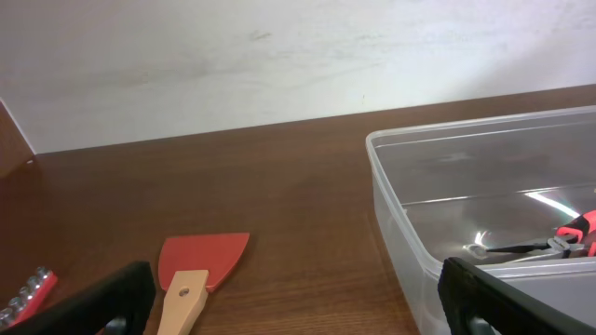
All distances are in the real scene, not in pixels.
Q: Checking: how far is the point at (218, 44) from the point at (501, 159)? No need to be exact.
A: 48 cm
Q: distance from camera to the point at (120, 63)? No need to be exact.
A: 55 cm
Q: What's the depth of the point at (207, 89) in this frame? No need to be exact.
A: 58 cm
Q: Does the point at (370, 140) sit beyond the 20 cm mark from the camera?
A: yes
